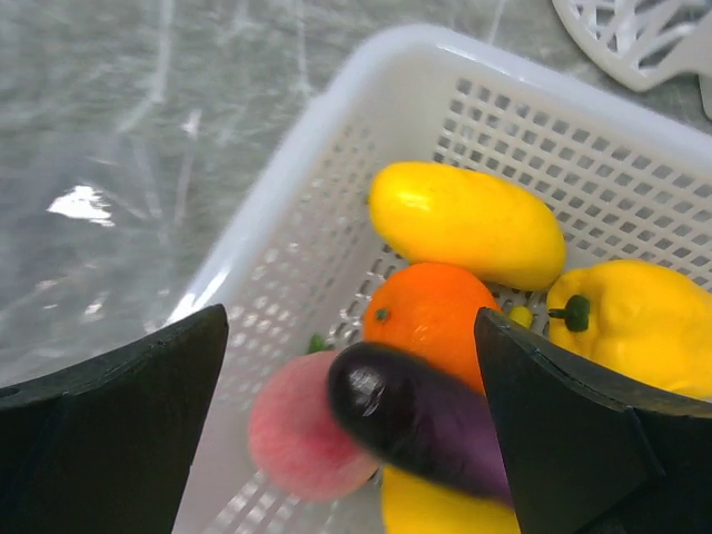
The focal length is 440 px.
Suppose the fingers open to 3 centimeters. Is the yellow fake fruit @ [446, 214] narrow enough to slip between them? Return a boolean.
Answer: false
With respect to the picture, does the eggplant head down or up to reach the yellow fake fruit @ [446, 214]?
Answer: up
